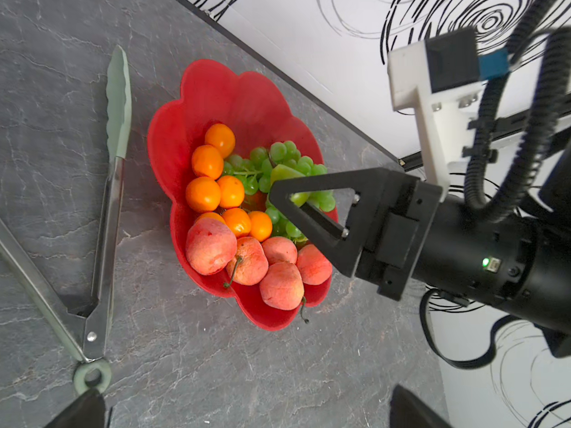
Q: find the forward offset of the red fruit bowl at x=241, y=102 from the fingertips along the gripper's pointing direction
In cm, please.
A: ~30.2 centimeters
Q: To line the tool tip up with the red fruit bowl, do you move up or down in the image?
A: Up
Q: Is the pink-orange peach at x=314, y=265 within a radius of 11 centimeters around the gripper fingertips?
A: Nope
